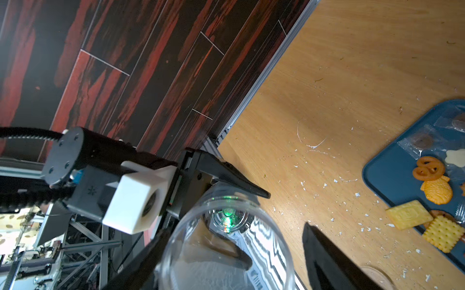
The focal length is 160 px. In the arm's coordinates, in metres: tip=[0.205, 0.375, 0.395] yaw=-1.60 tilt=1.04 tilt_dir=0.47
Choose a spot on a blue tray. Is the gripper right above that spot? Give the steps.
Blue tray: at (393, 164)
Where the gripper would land: (343, 223)
Offset right in the picture ≈ 0.115 m
Offset up in the picture ≈ 0.108 m
Picture right, in the arm's axes = (cos(yaw), sin(yaw)) = (cos(-1.60), sin(-1.60)) = (-0.029, -1.000)
Picture up, in the arm's axes = (-sin(yaw), cos(yaw)) = (1.000, -0.029)
Move = offset right × picture right + offset up × picture up = 0.115 × (-0.029, -1.000) + 0.108 × (1.000, -0.029) = (0.105, -0.118) m
Target = tip + move = (0.205, 0.375) + (0.105, -0.118) = (0.310, 0.257) m
Distance to move = √(0.105² + (-0.118)²) = 0.158 m
Lined up (within 0.02 m)? 0.158 ≥ 0.02, so no
